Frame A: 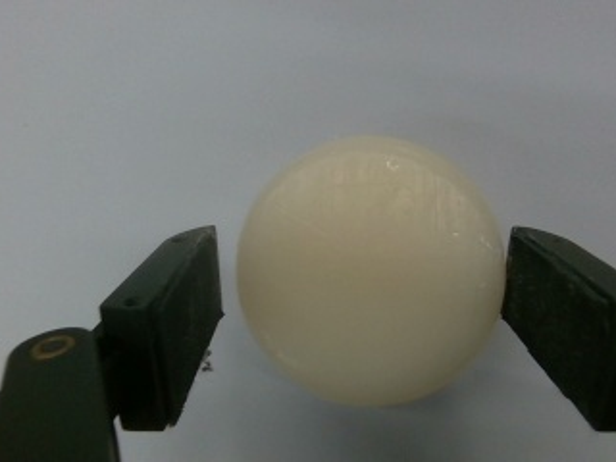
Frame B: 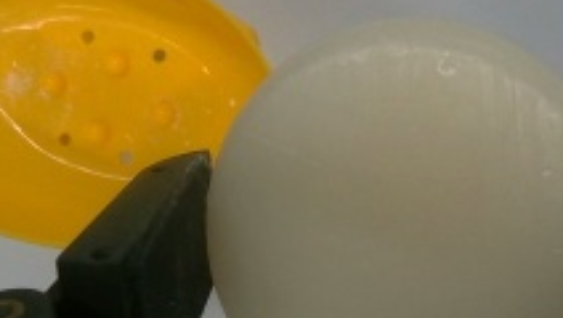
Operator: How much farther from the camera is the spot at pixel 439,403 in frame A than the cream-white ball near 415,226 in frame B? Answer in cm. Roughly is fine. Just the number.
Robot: 5
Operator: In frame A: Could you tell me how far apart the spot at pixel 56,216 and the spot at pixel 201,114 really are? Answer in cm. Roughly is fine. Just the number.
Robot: 6
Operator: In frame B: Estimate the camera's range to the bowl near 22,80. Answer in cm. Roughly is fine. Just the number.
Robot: 19
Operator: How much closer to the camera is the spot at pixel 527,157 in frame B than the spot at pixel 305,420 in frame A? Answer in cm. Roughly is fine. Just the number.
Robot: 6
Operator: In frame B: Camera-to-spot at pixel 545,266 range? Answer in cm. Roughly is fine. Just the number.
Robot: 7
